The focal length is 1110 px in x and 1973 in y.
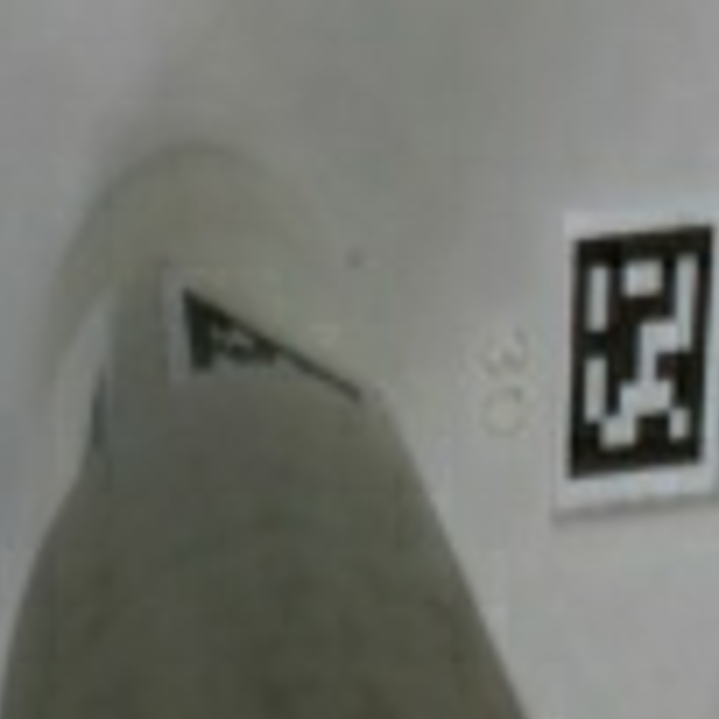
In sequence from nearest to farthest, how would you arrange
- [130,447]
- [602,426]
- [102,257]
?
[130,447]
[102,257]
[602,426]

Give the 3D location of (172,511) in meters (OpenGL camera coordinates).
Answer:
(-0.013, -0.006, -0.077)

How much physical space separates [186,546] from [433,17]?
0.273ft

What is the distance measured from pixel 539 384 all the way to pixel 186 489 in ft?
0.291

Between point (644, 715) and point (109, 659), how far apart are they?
120 millimetres

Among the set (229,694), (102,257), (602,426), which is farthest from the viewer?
(602,426)

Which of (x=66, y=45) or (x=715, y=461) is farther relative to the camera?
(x=715, y=461)

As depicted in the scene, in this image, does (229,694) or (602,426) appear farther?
(602,426)

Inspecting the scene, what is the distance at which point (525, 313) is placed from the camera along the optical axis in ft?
0.513

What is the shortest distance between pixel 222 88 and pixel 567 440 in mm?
57

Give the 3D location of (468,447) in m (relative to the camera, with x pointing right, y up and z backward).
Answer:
(0.015, -0.007, -0.158)

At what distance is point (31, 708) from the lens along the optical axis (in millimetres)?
72

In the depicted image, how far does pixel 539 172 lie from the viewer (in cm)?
15.3

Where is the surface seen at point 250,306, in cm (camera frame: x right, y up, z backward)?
(-1.1, 0.3, -11.5)

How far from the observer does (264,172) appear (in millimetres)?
145

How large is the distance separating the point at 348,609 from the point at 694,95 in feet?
0.342

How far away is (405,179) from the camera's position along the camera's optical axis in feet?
0.490

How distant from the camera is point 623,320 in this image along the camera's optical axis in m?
0.160

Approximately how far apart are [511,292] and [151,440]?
79mm

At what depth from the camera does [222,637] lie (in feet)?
0.211

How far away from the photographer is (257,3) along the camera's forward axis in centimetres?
14.1

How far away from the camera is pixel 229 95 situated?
142mm

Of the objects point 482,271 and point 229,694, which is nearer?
point 229,694
